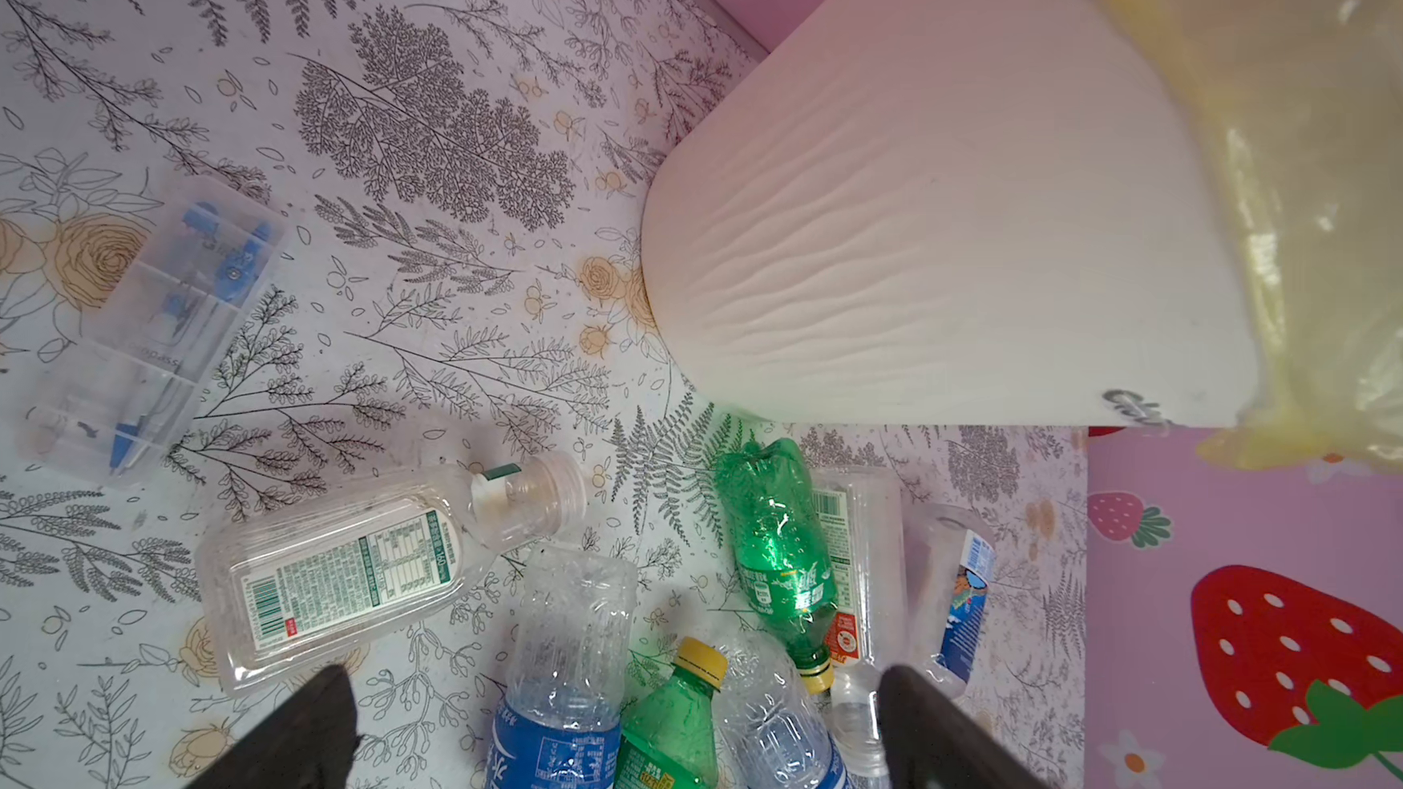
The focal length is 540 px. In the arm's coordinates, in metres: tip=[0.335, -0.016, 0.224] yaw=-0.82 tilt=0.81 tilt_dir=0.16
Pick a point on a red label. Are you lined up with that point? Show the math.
Red label: at (844, 641)
Spot straight below the gripper: (424, 579)
Error right in the image ≈ 0.293 m
Error up in the image ≈ -0.064 m
Image right, in the arm's axes = (cos(yaw), sin(yaw)) = (cos(-0.82), sin(-0.82)) = (0.682, -0.731)
Image up, in the arm's axes = (-sin(yaw), cos(yaw)) = (0.731, 0.682)
Move = error right × image right + error up × image up = 0.293 × (0.682, -0.731) + (-0.064) × (0.731, 0.682) = (0.153, -0.258) m
Target = tip + move = (0.335, -0.016) + (0.153, -0.258) = (0.488, -0.274) m
Distance to move = √(0.153² + (-0.258)²) = 0.300 m
Lined up (within 0.02 m)? 0.300 ≥ 0.02, so no
